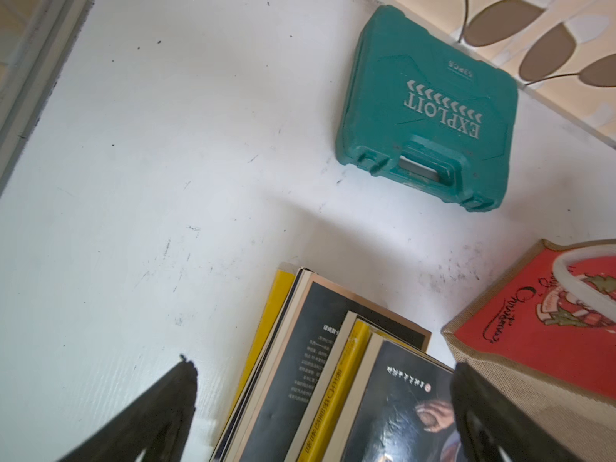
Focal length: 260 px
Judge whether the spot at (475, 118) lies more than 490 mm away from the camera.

Nope

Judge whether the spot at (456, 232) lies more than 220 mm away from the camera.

Yep

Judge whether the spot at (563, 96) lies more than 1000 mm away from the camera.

Nope

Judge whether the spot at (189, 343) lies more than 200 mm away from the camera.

Yep

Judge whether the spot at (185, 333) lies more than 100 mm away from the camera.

Yep

